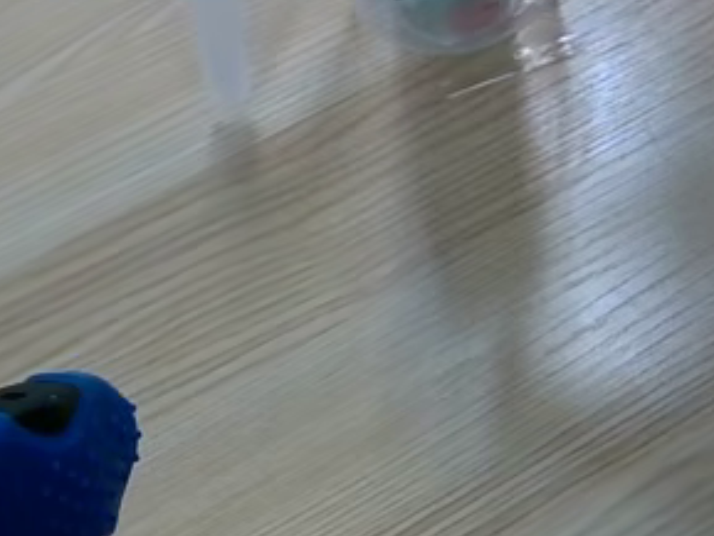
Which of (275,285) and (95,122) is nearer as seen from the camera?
(275,285)

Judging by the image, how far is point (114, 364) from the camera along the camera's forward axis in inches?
12.19

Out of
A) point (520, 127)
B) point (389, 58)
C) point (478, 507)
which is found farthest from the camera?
point (389, 58)

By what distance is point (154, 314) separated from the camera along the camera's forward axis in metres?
0.32

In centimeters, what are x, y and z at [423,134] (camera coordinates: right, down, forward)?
(2.3, -4.4, 33.0)

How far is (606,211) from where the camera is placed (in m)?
0.30

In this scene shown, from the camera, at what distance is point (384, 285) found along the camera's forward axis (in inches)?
11.92

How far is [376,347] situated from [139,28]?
0.17m

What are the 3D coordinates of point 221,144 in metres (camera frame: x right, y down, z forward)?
(-0.046, -0.042, 0.346)

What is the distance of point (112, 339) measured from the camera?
1.033ft

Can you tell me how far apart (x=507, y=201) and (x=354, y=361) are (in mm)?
71

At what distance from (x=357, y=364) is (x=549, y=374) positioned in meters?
0.06

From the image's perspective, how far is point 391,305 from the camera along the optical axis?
29.9cm

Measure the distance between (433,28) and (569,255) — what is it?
0.09 meters

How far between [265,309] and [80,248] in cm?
7.2

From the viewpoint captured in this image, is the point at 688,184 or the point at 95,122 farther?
the point at 95,122

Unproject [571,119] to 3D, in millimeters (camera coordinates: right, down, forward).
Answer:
(71, -48, 320)

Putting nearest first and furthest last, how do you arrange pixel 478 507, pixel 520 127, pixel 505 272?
pixel 478 507 → pixel 505 272 → pixel 520 127

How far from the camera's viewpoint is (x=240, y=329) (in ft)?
1.00

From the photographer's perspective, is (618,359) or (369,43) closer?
(618,359)

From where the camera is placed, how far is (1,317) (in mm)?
329

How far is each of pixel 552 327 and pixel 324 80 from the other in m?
0.13

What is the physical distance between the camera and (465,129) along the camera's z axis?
0.33 metres
